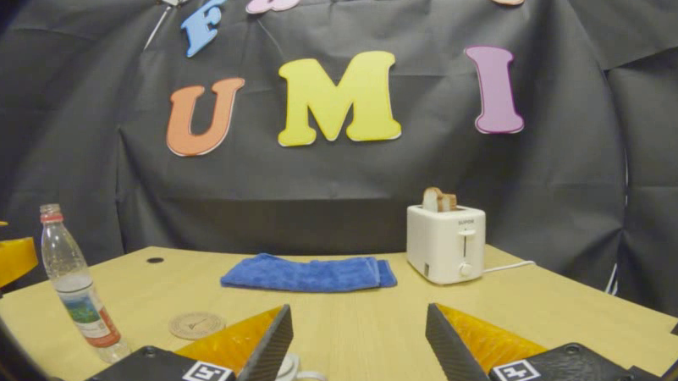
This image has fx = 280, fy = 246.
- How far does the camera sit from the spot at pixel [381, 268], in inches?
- Approx. 23.7 inches
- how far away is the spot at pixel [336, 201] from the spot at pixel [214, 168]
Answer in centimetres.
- Approx. 40.5 centimetres
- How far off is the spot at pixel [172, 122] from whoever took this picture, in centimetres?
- Approx. 83.9 centimetres
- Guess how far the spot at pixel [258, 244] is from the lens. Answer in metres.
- Approx. 0.817 metres
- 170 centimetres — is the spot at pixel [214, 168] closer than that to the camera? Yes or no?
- Yes
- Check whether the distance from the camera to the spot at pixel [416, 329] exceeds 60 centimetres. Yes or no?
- No
